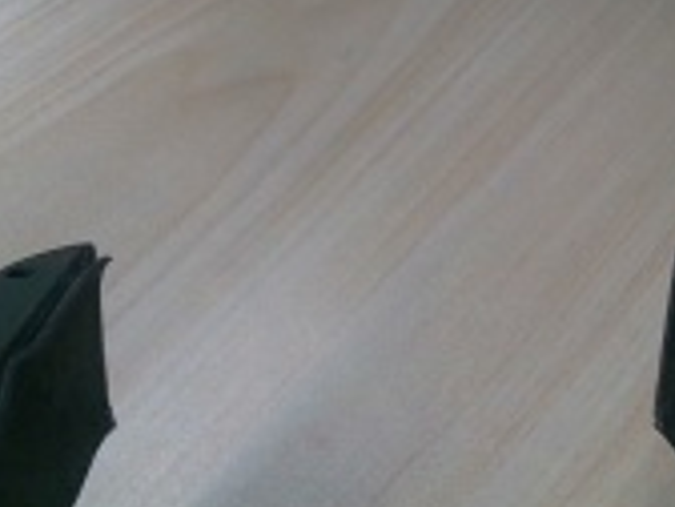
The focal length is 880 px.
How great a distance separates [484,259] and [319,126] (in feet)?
0.150

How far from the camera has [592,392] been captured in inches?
6.40

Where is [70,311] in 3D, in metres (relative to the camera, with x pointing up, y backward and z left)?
(-0.006, -0.088, 0.027)

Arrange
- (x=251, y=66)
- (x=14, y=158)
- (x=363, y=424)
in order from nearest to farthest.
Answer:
(x=363, y=424) → (x=14, y=158) → (x=251, y=66)

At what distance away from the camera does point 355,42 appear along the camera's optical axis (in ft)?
0.669

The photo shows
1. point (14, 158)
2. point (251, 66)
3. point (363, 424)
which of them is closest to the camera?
point (363, 424)

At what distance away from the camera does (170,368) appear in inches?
6.15

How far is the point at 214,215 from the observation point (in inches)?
6.87

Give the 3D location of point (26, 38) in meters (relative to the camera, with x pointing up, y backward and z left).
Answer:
(0.049, -0.195, 0.071)

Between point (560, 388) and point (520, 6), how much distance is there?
0.333 feet

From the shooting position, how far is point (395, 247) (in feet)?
0.573

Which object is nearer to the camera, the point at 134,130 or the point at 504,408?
the point at 504,408

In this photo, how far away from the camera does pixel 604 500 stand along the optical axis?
5.98 inches

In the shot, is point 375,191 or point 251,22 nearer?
point 375,191

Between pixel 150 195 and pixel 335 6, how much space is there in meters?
0.070

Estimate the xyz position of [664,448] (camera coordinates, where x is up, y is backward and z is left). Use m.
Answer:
(-0.035, -0.158, -0.058)

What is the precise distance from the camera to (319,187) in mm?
181

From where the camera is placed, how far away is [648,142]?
0.196 m

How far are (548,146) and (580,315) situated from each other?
41 millimetres

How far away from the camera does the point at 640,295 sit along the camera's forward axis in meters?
0.175

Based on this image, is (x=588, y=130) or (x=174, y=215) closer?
(x=174, y=215)

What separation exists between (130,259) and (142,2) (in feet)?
0.235

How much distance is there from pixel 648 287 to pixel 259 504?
0.289ft
